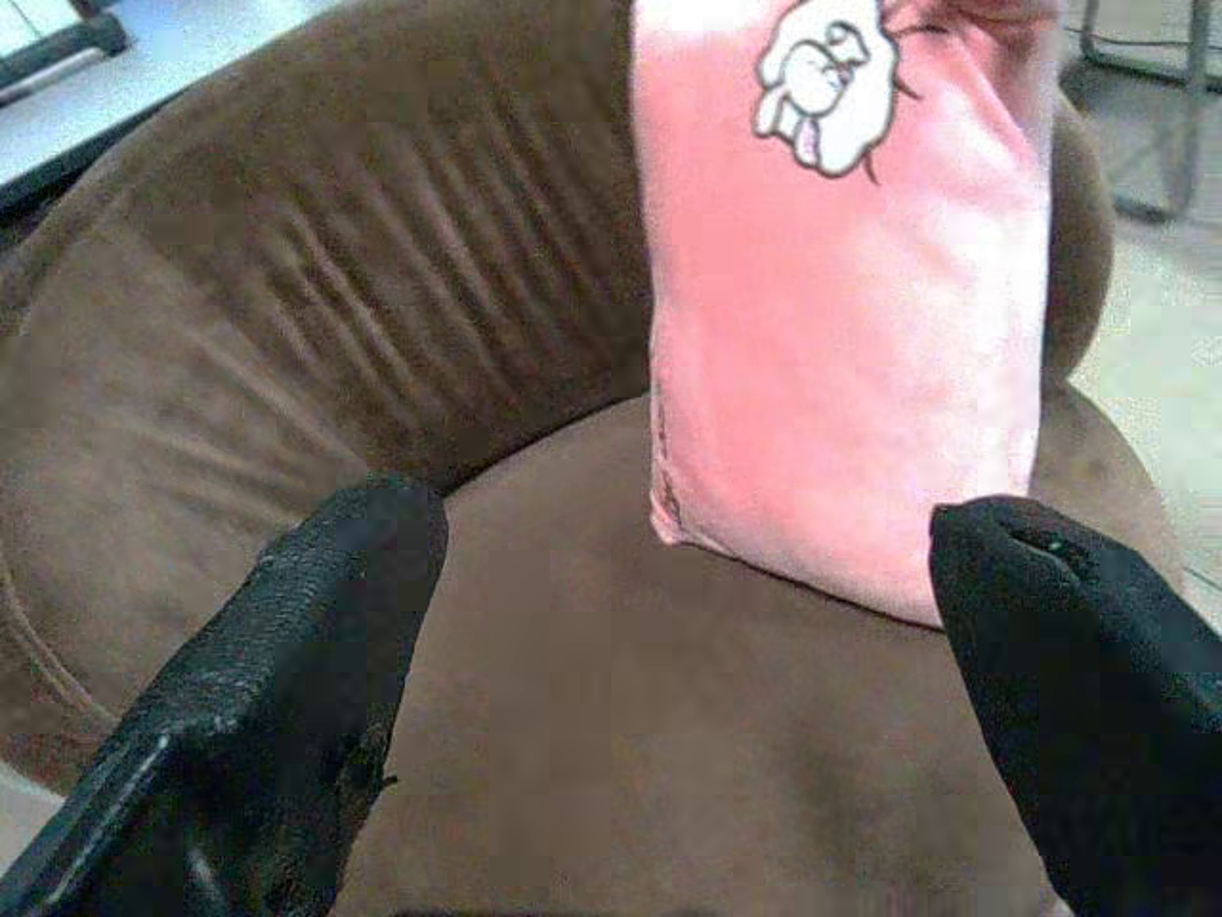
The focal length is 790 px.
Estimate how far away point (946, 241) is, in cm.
36.1
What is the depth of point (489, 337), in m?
0.65
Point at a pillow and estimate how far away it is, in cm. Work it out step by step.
Pixel: (842, 304)
Edge pixels: (653, 313), (1043, 313)
Span in the image = 1043 - 653 = 390 px
Real span ≈ 20.8 cm
Depth = focal length * real span / span in the image = 790 * 20.8 / 390 = 42.1 cm
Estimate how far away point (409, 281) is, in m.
0.62
